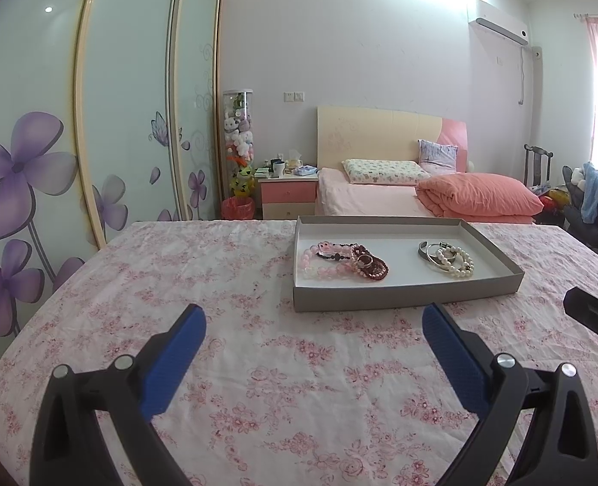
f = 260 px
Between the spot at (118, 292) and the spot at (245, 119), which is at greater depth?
the spot at (245, 119)
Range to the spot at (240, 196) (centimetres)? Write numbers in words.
two hundred sixteen centimetres
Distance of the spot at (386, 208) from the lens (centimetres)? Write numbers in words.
one hundred forty-four centimetres
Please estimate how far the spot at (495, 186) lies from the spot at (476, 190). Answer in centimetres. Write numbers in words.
sixteen centimetres
